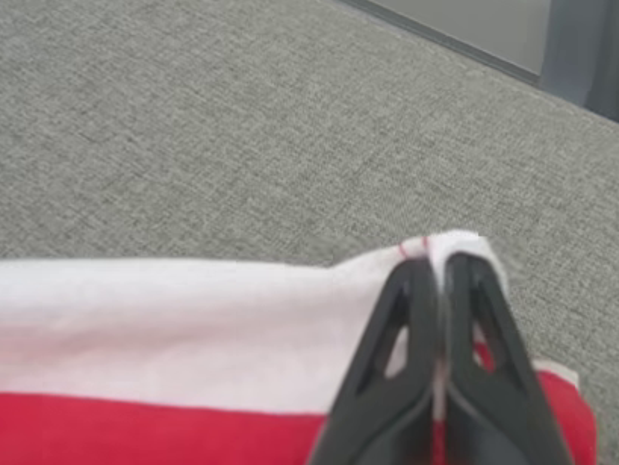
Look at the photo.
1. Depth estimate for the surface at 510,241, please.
0.173 m
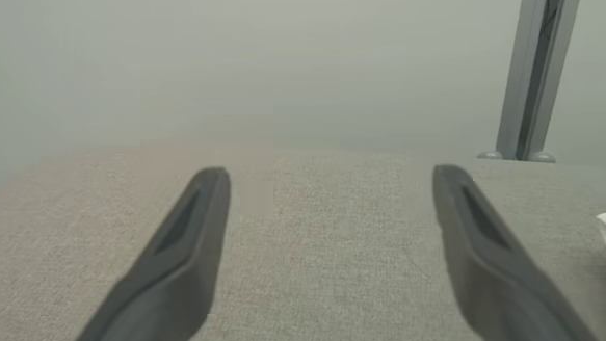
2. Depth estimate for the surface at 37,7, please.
0.740 m
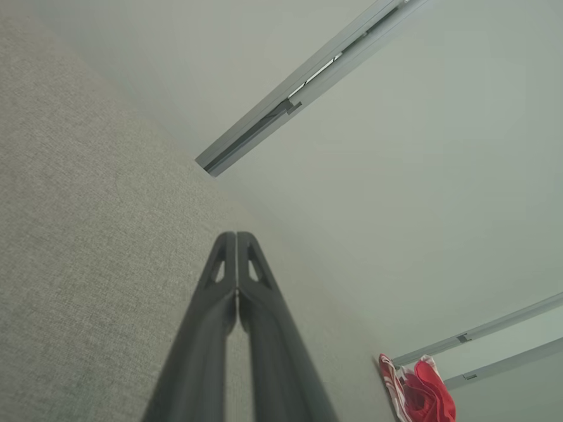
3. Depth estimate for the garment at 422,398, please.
0.494 m
